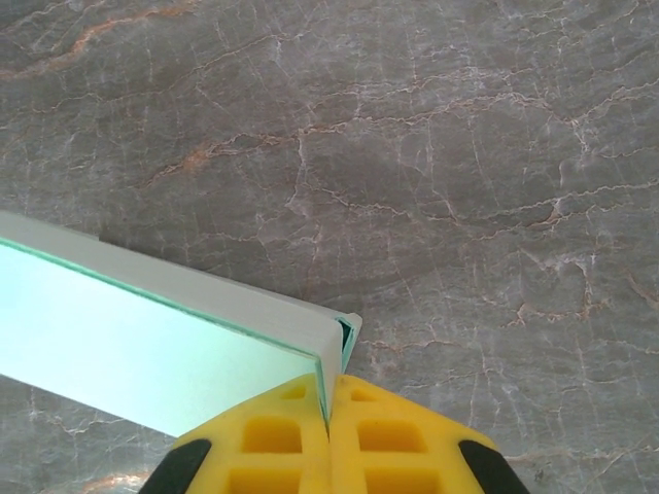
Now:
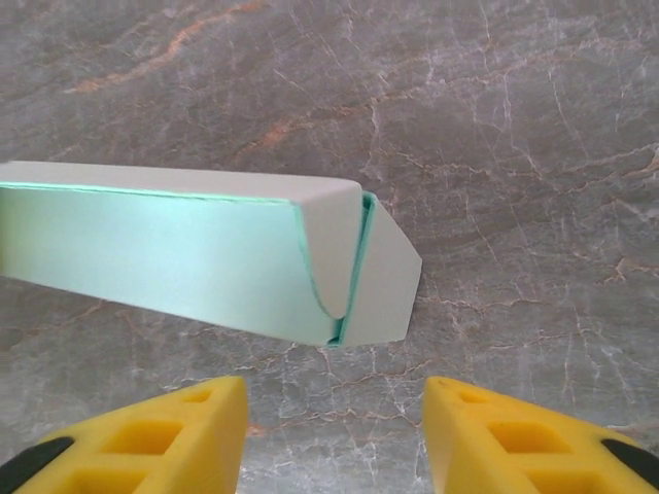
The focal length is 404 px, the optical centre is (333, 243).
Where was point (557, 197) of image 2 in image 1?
[471, 243]
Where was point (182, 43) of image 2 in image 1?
[90, 44]
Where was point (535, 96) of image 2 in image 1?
[456, 142]
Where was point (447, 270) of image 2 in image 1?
[368, 310]
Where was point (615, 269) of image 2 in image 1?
[516, 313]
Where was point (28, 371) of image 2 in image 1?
out of view
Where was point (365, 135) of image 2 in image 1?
[291, 167]
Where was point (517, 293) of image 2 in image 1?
[431, 335]
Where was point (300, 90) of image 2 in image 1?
[224, 112]
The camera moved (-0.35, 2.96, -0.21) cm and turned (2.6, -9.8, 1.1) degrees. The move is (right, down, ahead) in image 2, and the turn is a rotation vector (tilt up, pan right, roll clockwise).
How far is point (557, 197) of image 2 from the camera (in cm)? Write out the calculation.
Same point in image 1: (471, 243)
Lens distortion: small
Corrected for the turn = (471, 243) rotated by (-2.6, 9.8, -1.1) degrees = (554, 259)
Disparity in y = 259 − 197 = 62 px
Pixels from centre = 259 − 243 = 16 px
Depth = (focal length × move down − pixels from centre × move ahead) / disparity = (404 × 2.96 − 16 × (-0.21)) / 62 = (1195.84 − (-3.36)) / 62 = 1199.2 / 62 = 19.3 cm
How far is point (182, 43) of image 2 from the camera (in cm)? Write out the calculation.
Same point in image 1: (90, 44)
Lens distortion: small
Corrected for the turn = (90, 44) rotated by (-2.6, 9.8, -1.1) degrees = (177, 85)
Disparity in y = 85 − 43 = 42 px
Pixels from centre = 85 − 243 = -158 px
Depth = (focal length × move down − pixels from centre × move ahead) / disparity = (404 × 2.96 − (-158) × (-0.21)) / 42 = (1195.84 − 33.18) / 42 = 1162.66 / 42 = 27.7 cm
